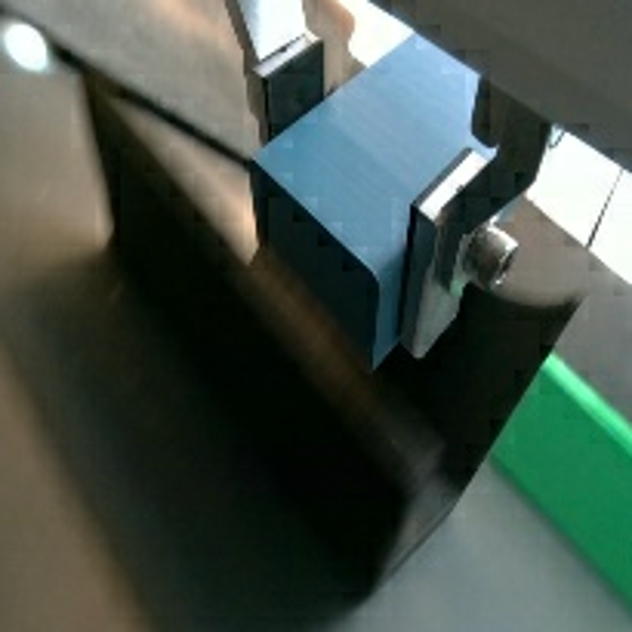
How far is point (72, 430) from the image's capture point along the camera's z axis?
95 millimetres

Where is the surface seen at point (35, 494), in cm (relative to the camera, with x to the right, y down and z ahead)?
(-4.7, 2.2, 8.0)

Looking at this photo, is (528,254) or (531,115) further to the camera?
(528,254)

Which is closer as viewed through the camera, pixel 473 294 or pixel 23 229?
pixel 23 229

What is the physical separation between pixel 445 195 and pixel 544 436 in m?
0.186

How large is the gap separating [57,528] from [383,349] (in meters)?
0.079

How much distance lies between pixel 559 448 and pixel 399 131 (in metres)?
0.178

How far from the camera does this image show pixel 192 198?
111 mm

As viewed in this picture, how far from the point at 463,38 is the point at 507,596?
0.140 meters

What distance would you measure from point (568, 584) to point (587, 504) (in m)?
0.050

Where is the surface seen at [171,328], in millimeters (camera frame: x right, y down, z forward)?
(-42, 3, 141)

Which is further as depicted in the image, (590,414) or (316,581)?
(590,414)

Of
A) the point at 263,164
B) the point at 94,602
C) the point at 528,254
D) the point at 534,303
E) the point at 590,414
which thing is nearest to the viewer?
the point at 94,602

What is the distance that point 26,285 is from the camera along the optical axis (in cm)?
12.0

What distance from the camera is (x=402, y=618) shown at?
0.379 feet

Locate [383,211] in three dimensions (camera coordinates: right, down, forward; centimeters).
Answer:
(1.7, -1.9, 11.8)

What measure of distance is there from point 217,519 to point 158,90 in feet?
0.999

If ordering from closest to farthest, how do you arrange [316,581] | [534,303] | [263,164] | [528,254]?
1. [316,581]
2. [263,164]
3. [534,303]
4. [528,254]

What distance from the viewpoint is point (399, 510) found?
85mm

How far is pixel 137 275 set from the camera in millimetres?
147

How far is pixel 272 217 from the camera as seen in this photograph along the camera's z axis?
13.2cm

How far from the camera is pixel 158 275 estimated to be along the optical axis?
13.3 centimetres

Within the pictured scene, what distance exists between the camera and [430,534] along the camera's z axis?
0.153 m
